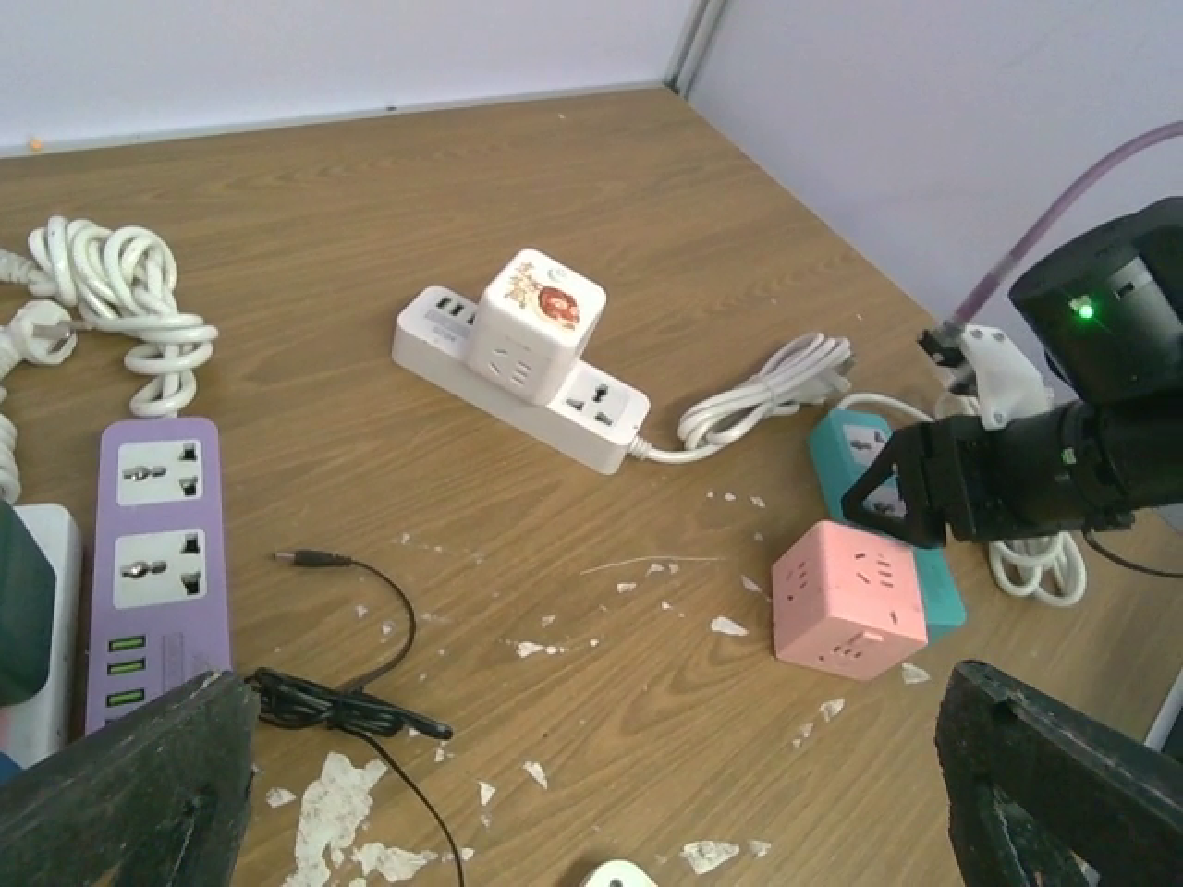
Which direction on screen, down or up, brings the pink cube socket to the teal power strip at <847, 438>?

Up.

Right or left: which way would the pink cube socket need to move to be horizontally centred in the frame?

Left.

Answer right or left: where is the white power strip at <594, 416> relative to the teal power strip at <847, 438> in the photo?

Left.

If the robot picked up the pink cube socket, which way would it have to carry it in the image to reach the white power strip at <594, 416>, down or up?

Up.

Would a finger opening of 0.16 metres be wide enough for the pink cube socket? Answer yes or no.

Yes.

